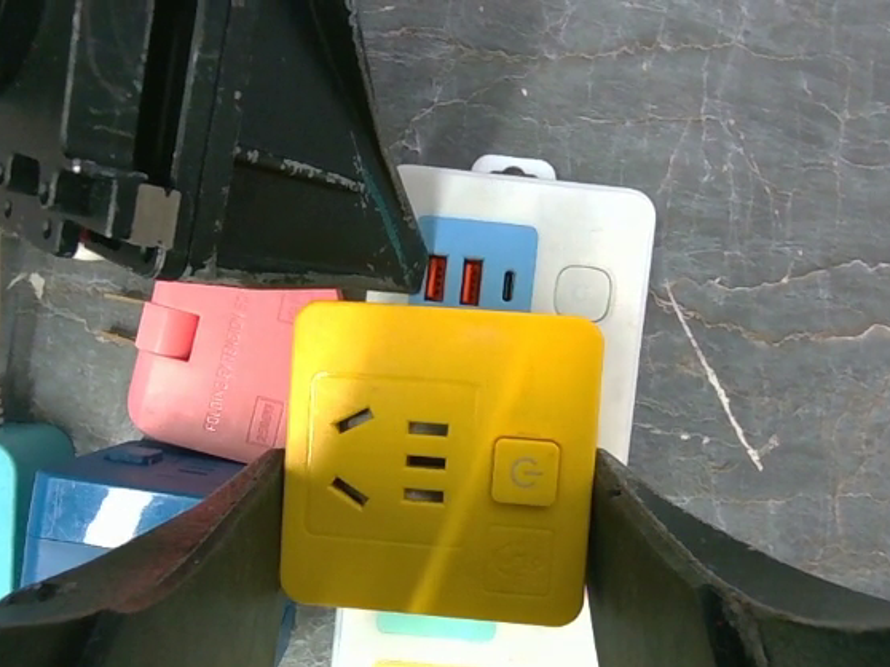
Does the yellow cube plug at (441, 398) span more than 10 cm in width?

No.

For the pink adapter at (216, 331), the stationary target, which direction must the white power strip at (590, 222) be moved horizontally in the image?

Left.

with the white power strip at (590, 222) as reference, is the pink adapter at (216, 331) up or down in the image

Down.

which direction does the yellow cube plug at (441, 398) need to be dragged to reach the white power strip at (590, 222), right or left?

Right.

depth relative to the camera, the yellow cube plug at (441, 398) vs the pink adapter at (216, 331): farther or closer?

Closer.

